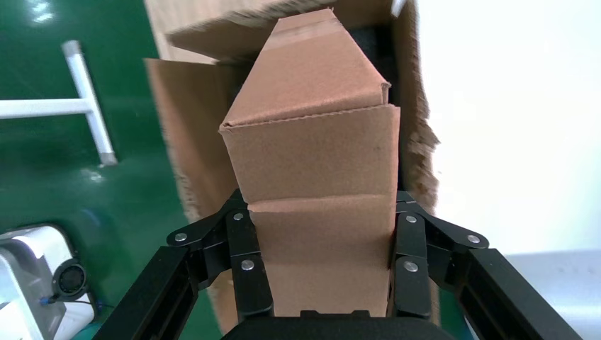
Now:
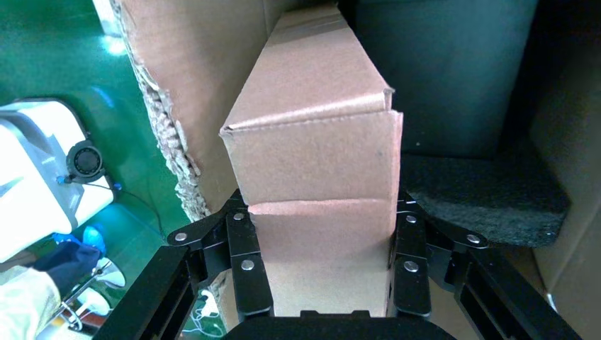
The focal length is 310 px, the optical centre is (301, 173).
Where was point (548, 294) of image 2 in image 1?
hidden
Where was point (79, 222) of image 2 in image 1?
out of view
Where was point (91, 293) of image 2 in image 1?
out of view
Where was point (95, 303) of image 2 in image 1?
out of view
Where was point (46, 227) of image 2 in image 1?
out of view
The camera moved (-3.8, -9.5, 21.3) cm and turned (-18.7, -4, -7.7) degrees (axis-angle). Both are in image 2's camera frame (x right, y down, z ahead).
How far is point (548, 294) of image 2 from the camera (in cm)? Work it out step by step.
Match in image 1: hidden, so can't triangulate
Depth by eye ≈ 29.7 cm
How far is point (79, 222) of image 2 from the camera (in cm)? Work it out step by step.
Match in image 1: out of view, so can't triangulate
Depth by eye ≈ 155.6 cm
